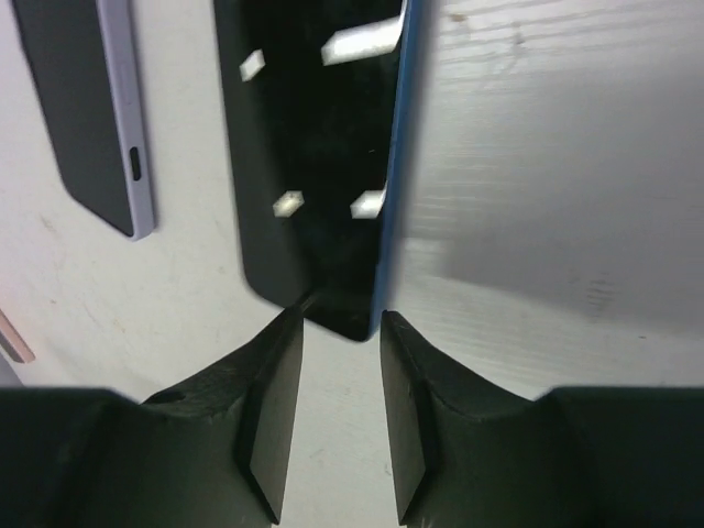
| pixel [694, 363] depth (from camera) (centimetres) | 12.6 |
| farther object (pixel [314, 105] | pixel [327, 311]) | pixel [327, 311] |
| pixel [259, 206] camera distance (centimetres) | 17.0 |
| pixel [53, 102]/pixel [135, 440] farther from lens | pixel [53, 102] |
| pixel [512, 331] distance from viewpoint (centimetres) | 15.5 |
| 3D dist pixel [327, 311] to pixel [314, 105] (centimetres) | 8.3 |
